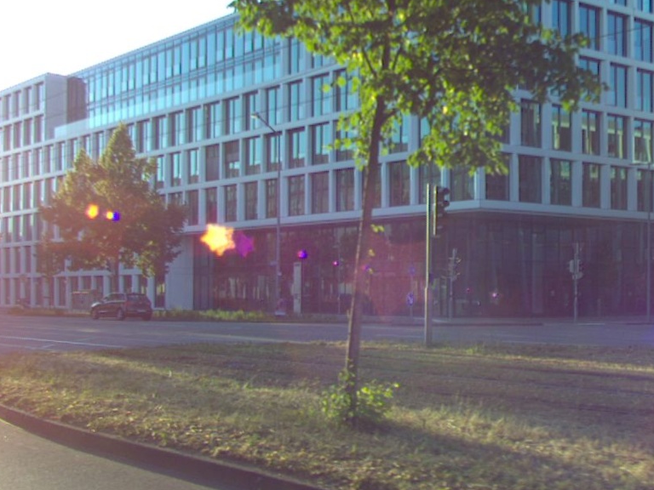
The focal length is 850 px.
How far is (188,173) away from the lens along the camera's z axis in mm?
74271

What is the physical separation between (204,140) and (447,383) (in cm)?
6258

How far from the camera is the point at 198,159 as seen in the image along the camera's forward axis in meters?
72.2

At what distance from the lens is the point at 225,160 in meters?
70.0

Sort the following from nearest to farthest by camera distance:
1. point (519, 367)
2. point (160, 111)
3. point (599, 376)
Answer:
point (599, 376)
point (519, 367)
point (160, 111)

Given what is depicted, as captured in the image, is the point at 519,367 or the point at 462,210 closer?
the point at 519,367

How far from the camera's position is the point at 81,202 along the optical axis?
54.9m

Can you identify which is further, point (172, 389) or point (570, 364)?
point (570, 364)

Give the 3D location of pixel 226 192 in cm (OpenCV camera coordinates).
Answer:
(-794, -410, 7021)

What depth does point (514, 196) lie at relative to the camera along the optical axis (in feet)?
168

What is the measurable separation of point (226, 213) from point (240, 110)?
816 cm

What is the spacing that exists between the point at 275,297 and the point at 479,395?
34.9 m

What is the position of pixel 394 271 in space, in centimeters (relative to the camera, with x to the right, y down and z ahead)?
(469, 176, 5771)

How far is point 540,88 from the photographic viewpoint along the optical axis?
22.2 ft

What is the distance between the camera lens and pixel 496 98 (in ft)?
23.6

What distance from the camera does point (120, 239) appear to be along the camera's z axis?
177ft

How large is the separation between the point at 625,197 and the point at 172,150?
1530 inches

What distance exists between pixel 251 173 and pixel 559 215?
82.6 ft

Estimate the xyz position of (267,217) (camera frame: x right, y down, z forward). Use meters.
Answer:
(-4.34, -2.06, 66.06)

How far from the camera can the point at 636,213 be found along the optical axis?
5611 cm

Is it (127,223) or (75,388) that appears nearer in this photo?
(75,388)

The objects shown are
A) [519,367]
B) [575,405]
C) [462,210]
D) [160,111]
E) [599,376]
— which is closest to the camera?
[575,405]

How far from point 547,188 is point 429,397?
4432cm
